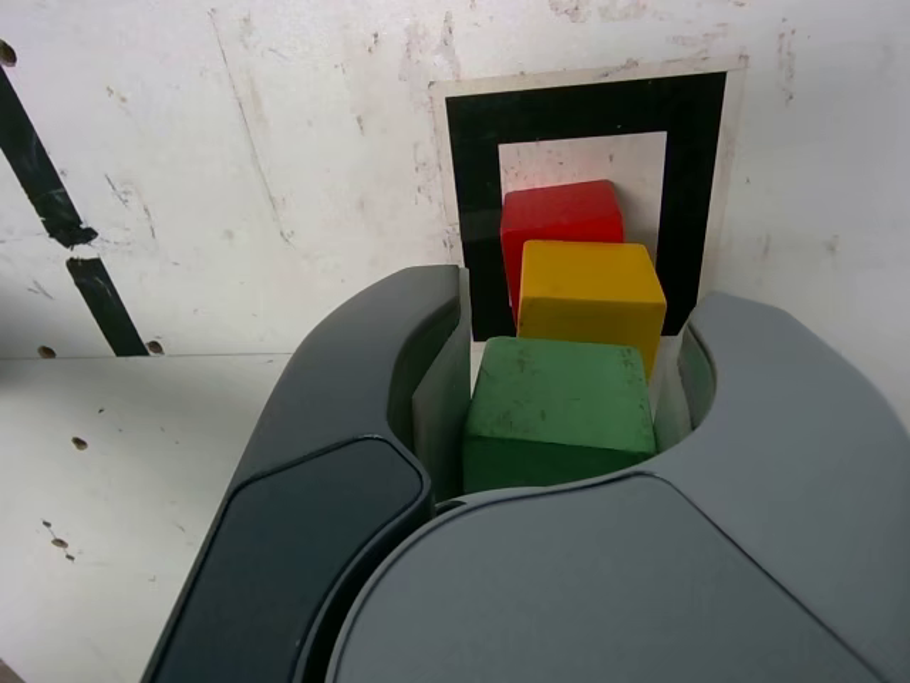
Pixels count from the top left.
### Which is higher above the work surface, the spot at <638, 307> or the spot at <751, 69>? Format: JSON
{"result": "spot at <638, 307>"}

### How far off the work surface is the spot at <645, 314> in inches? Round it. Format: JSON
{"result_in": 3}

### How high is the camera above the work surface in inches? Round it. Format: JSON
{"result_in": 9}

